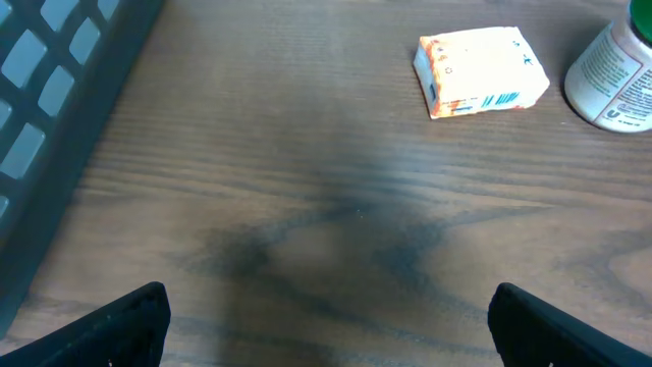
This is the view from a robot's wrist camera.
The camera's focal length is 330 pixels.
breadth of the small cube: 2.9 inches
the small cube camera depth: 8.2 inches
